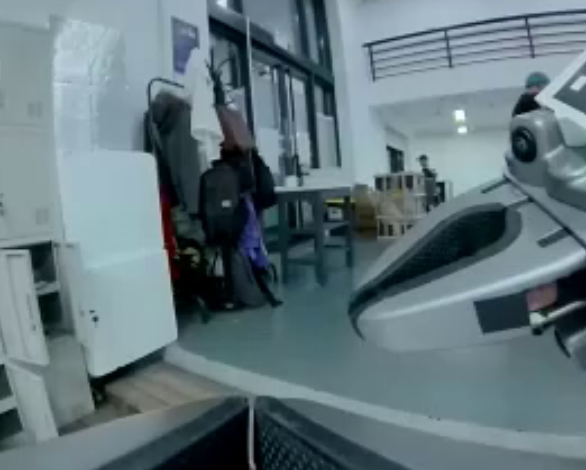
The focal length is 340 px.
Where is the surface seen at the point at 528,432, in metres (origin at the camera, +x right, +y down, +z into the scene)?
(0.915, 0.743, 1.077)

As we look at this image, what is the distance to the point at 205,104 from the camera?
80.26 inches

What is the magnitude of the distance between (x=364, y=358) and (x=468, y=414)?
0.583 meters

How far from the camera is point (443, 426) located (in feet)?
3.951

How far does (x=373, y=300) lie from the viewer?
0.536 ft

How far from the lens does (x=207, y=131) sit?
2024 mm

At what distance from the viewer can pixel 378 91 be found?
7.143 metres

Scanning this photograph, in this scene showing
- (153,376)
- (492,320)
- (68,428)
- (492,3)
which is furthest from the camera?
(492,3)

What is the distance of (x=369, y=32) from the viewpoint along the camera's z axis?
274.39 inches

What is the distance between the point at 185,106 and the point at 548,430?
2.503 meters

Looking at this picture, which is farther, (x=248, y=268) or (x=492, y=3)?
(x=492, y=3)

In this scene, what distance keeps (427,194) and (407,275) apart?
552.4 centimetres

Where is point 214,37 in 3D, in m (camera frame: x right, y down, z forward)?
(-0.853, -2.261, 3.478)

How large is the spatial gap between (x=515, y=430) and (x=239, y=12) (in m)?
4.587

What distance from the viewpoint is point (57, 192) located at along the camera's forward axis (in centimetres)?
130.1

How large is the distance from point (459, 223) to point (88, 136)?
1.783 m

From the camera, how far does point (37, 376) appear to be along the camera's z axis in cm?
102.8

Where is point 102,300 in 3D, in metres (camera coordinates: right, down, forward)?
(-0.898, 0.313, 1.443)

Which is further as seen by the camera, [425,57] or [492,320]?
[425,57]

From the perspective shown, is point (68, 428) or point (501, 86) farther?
point (501, 86)

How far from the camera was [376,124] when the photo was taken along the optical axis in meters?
7.369

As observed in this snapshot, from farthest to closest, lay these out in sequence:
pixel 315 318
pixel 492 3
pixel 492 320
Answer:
pixel 492 3 → pixel 315 318 → pixel 492 320

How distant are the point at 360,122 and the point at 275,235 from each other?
418.0cm
